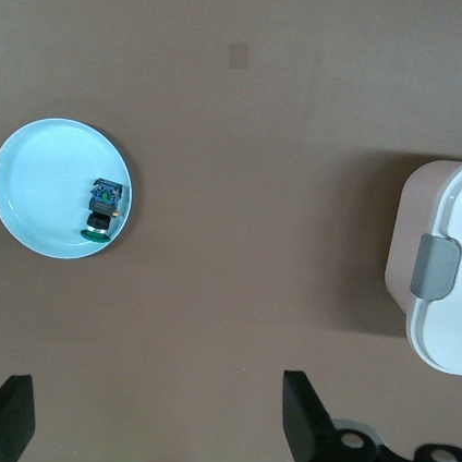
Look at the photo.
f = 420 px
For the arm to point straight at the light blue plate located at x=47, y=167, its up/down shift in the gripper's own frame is 97 millimetres up.
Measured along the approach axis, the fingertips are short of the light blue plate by 399 millimetres.
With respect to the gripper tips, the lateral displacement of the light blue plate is 174 millimetres to the left.
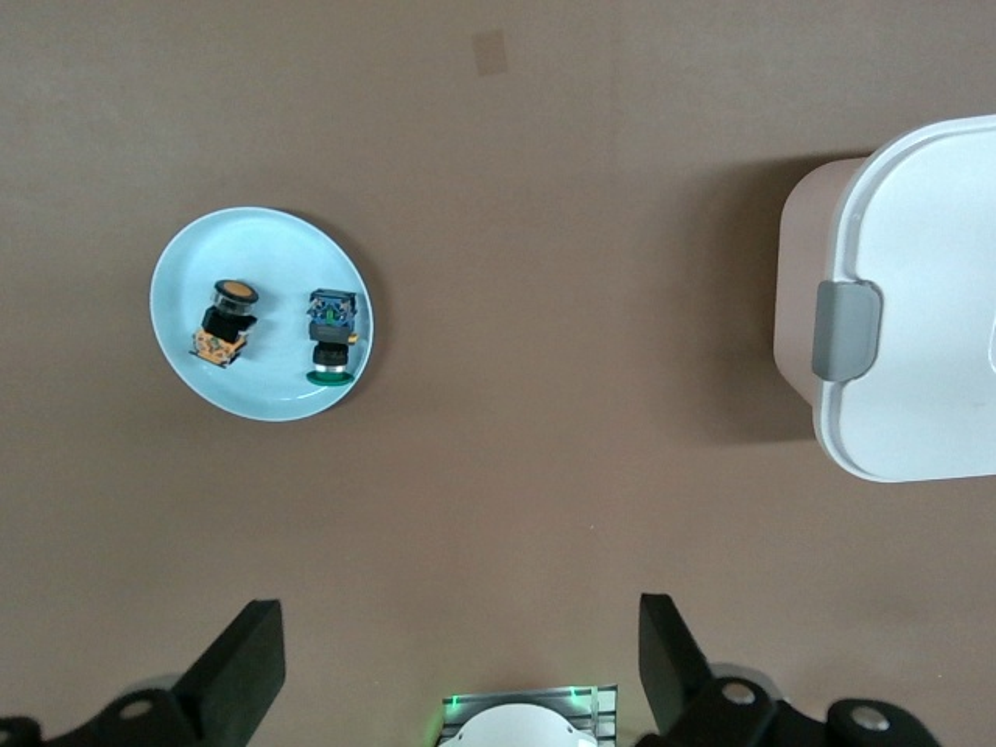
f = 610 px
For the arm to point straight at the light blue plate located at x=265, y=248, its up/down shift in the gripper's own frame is 142 millimetres up.
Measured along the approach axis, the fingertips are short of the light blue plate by 348 millimetres.
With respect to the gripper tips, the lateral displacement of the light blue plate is 187 millimetres to the left.
